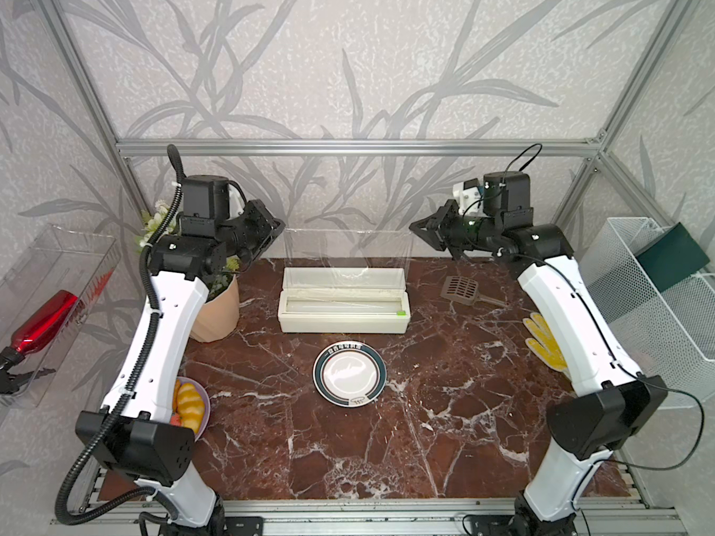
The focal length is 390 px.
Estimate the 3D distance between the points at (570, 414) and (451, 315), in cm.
61.1
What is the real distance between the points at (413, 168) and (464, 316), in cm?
43.1
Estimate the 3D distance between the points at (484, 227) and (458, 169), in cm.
47.4
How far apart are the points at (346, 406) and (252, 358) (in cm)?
28.0
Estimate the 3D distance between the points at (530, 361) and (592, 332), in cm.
56.0
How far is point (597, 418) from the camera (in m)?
0.456
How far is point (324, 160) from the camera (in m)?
1.014
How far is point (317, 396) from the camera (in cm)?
93.8
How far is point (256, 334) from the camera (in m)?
1.062
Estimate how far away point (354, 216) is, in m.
1.156
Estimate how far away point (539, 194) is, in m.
1.098
